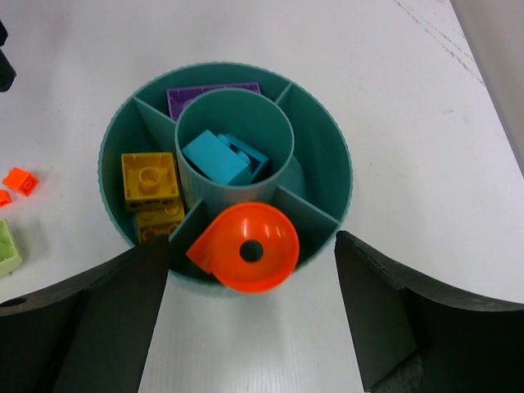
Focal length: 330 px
1. would 80 millimetres of forward travel leave the gripper short of the purple brick
Write 1 for yes and 0 for no.
1
2. Is the gripper to the left of the purple brick in the image? Write 1 for yes and 0 for no.
0
